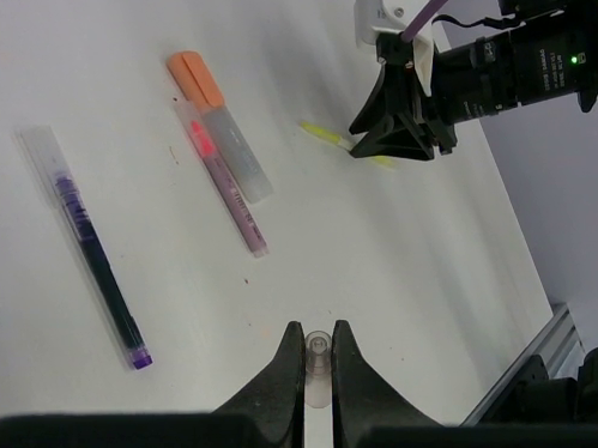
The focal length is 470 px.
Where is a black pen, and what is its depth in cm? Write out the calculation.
Pixel: (91, 253)
Edge pixels: (32, 127), (149, 364)
Size in the image = sqrt((149 - 32)^2 + (364 - 127)^2) = 264 px
Real size ≈ 14.4 cm
Distance = focal length * real size / size in the image = 470 * 14.4 / 264 = 25.6 cm
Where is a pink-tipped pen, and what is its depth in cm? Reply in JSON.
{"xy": [228, 193], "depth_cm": 33.0}
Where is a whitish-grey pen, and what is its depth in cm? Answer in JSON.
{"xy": [240, 157], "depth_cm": 34.1}
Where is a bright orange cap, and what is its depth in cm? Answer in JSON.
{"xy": [195, 80], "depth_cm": 32.6}
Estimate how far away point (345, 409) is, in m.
0.080
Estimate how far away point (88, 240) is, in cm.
25.4
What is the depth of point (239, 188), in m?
0.346
